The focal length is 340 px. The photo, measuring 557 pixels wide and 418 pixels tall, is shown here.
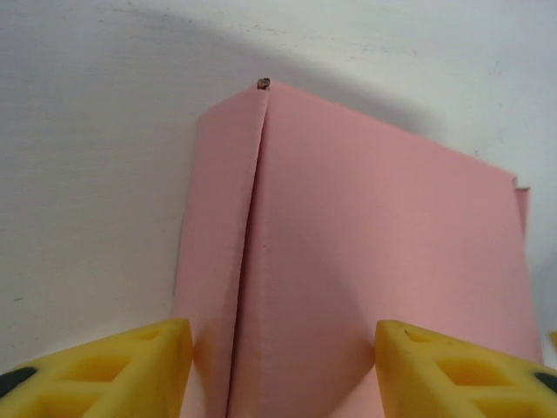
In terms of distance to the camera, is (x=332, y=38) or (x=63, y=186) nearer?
(x=63, y=186)

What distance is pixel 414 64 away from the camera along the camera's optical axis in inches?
7.46

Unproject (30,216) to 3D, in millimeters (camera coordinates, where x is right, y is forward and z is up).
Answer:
(-66, 91, -2)

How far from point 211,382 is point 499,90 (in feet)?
0.932

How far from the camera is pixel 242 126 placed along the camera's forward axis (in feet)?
0.295

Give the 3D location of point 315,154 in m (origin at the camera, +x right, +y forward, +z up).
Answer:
(0.011, 0.093, 0.015)

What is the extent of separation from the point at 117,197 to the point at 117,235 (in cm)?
1.2

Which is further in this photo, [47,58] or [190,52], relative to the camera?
[190,52]

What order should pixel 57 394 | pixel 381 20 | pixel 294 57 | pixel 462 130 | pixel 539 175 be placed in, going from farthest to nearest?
pixel 539 175, pixel 462 130, pixel 381 20, pixel 294 57, pixel 57 394

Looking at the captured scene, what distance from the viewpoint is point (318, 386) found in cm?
8.3

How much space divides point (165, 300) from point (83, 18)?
89mm

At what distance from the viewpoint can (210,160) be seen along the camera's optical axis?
0.340 ft

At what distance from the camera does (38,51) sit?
9.0 cm

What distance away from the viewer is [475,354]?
0.226 ft

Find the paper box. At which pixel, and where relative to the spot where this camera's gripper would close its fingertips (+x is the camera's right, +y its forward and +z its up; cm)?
[365, 226], offset (2.5, 0.7, 2.9)

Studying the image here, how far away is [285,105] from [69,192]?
0.216 feet

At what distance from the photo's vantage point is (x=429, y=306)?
4.37 inches

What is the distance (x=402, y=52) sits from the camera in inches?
7.18
